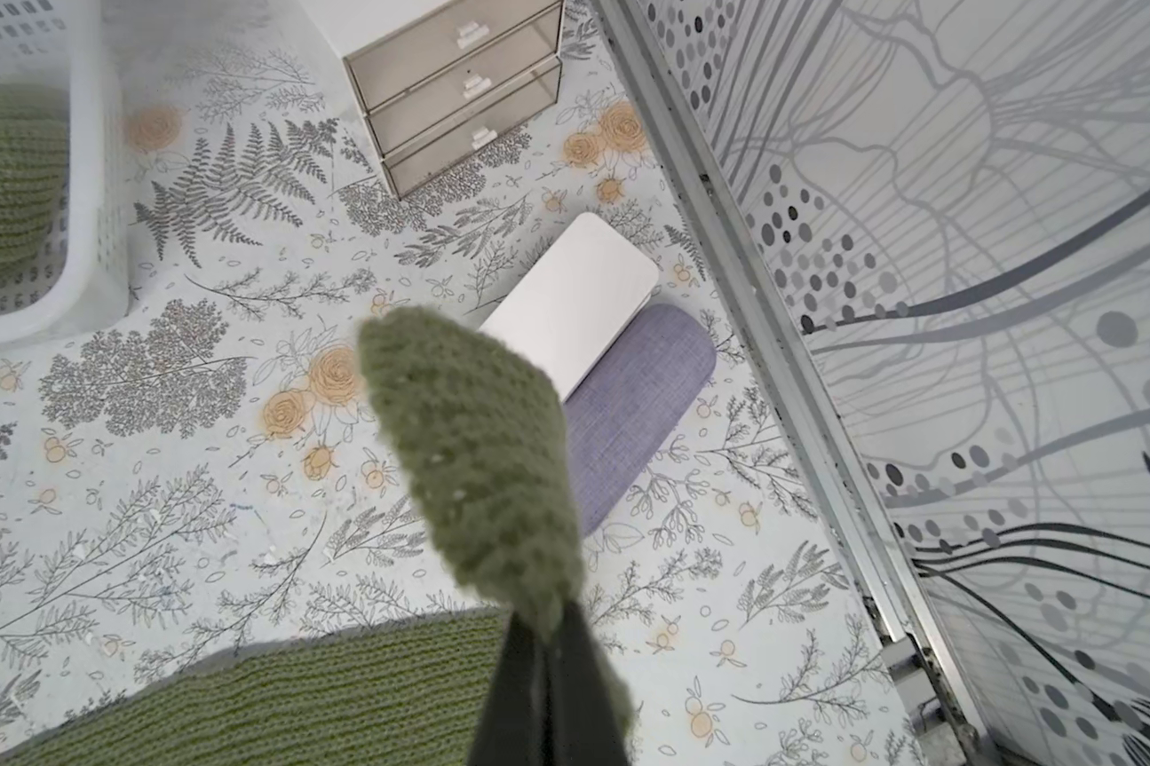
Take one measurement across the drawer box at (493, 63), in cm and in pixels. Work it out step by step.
Real size ≈ 14.5 cm
Edges: (374, 136), (559, 24)
Apparent size = √((559 − 374)² + (136 − 24)²) = 216 px
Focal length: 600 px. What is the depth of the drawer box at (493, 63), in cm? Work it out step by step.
Distance from the camera = focal length × real size ÷ apparent size = 600 × 14.5 ÷ 216 = 40.3 cm
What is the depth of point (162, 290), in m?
0.42
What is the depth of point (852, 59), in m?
0.35
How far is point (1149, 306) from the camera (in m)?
0.24
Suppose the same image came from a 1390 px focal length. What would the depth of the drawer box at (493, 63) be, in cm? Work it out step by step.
Distance from the camera = focal length × real size ÷ apparent size = 1390 × 14.5 ÷ 216 = 93.3 cm
